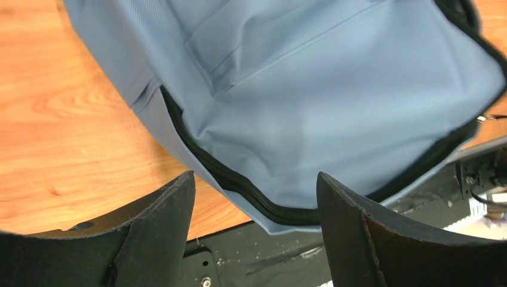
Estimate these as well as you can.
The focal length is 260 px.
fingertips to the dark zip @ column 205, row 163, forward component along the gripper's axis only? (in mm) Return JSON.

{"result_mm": 23}

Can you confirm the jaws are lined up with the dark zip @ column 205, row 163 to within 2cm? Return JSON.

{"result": false}

